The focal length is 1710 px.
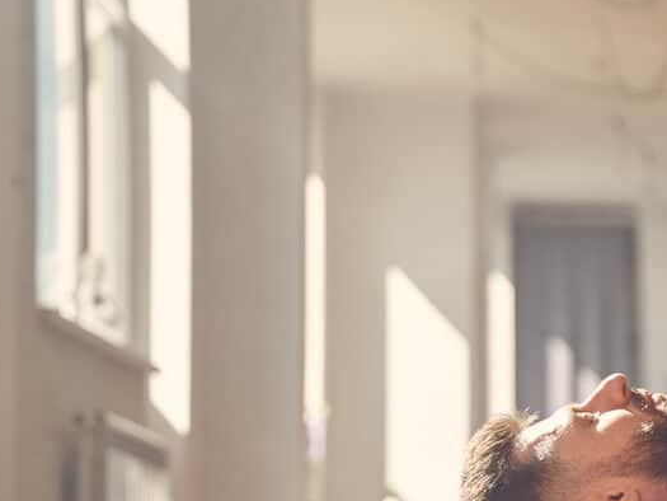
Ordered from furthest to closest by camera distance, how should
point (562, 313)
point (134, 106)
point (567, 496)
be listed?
point (134, 106), point (562, 313), point (567, 496)

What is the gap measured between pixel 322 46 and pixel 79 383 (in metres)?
1.02

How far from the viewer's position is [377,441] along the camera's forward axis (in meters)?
3.86

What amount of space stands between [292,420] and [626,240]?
891 millimetres

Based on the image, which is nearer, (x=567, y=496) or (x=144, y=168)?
(x=567, y=496)

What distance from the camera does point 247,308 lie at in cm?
420

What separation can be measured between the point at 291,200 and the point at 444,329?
21.9 inches

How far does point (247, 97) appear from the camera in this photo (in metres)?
4.32

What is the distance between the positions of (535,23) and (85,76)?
1.21m

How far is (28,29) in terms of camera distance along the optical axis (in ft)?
13.7

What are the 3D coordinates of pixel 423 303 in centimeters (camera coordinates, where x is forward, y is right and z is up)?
(388, 20, -12)

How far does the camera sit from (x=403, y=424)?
3837 millimetres

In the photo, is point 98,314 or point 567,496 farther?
point 98,314

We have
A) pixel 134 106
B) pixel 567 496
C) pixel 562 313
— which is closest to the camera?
pixel 567 496

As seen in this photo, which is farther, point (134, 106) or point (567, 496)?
point (134, 106)

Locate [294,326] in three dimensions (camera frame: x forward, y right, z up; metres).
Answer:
(4.10, -0.09, -0.18)

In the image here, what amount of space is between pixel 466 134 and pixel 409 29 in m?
0.32

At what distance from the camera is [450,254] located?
388 centimetres

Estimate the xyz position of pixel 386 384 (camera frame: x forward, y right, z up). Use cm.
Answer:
(389, 12, -30)

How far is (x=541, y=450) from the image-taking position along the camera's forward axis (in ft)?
6.17

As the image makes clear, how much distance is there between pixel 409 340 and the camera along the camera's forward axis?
12.8 ft

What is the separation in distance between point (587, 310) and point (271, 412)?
2.70 feet

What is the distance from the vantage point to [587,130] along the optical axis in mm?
4006
